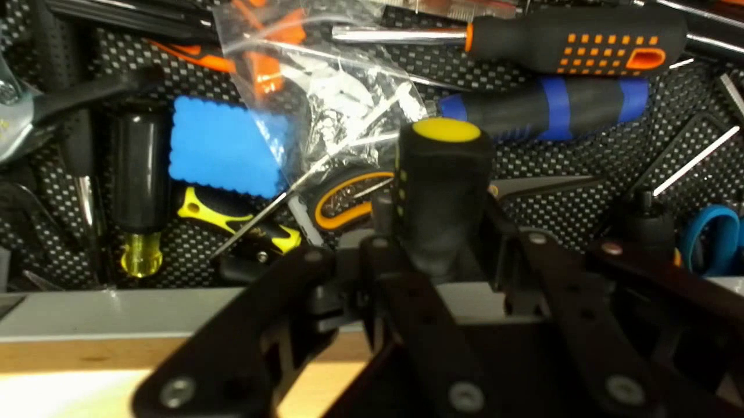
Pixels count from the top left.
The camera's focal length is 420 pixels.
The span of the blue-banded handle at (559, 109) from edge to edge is 3.3 cm.
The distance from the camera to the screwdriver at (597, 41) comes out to 20.0 cm.
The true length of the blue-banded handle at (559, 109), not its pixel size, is 10.7 cm.
